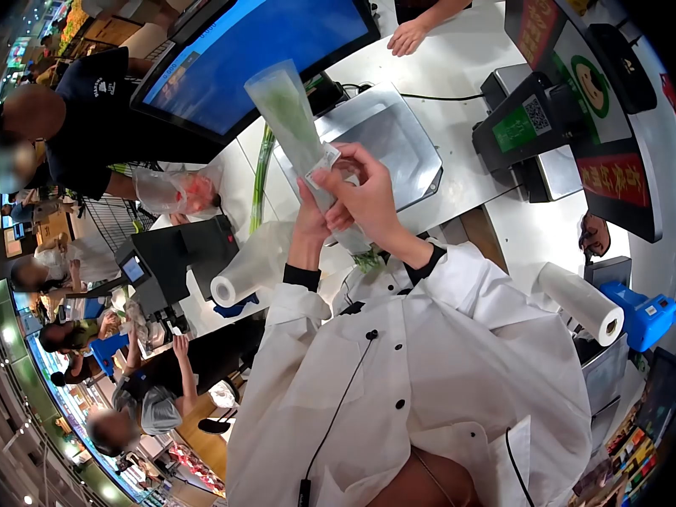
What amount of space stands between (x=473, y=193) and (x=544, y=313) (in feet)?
1.606

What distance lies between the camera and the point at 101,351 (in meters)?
0.979

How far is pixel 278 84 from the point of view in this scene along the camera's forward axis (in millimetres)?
209

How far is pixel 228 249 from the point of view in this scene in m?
0.872

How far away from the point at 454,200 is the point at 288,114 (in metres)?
0.596

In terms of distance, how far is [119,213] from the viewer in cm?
135.3

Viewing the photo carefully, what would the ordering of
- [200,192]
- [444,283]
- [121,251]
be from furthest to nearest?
1. [200,192]
2. [121,251]
3. [444,283]

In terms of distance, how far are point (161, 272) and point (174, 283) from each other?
0.050 m

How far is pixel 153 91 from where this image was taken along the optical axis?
26.4cm

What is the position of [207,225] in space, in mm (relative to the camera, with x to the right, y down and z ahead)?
(-434, -95, 788)

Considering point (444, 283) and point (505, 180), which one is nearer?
point (444, 283)

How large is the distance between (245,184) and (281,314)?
586 millimetres

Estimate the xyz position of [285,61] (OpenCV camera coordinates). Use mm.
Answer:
(-47, -190, 201)

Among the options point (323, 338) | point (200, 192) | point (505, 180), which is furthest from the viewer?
point (200, 192)

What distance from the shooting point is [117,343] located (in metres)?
1.073

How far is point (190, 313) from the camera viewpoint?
1.031m

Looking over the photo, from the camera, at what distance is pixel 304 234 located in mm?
396

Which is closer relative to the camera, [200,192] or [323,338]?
[323,338]

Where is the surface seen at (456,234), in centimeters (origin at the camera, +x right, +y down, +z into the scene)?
(70.8, -11.4, 142.8)

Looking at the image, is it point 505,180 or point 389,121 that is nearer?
point 389,121

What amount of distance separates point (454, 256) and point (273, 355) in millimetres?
295

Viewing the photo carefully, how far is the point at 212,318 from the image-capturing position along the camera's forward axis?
0.984 m

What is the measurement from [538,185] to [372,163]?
514mm
